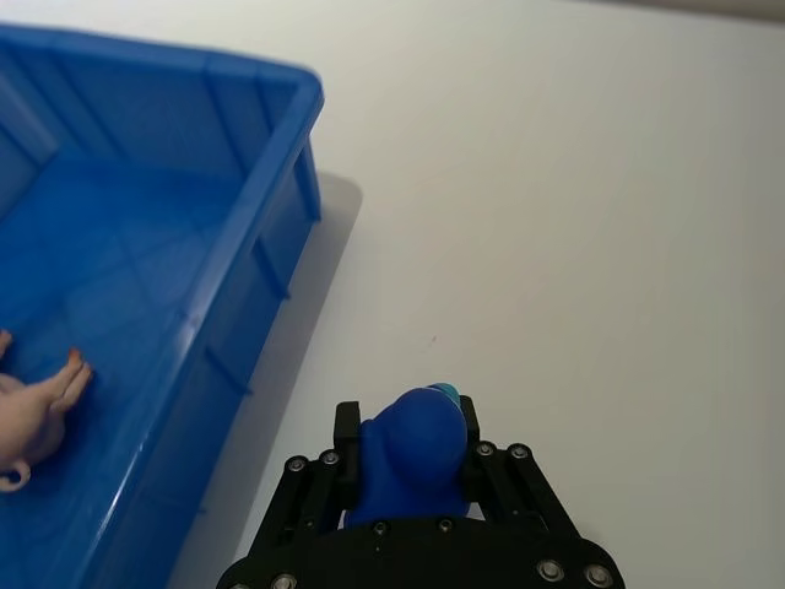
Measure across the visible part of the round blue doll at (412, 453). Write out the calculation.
True size ≈ 3.2 cm
Endpoints: (362, 454), (465, 452)
Size in the image = √((465 − 362)² + (454 − 452)²) = 103 px
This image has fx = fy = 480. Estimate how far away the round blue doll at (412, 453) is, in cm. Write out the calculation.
Depth = focal length × true size / size in the image = 480 × 3.2 / 103 = 14.9 cm
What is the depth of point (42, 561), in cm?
17.1
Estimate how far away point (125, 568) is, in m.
0.140
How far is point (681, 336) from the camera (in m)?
0.219
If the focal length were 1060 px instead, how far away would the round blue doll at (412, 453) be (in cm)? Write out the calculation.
Depth = focal length × true size / size in the image = 1060 × 3.2 / 103 = 32.9 cm
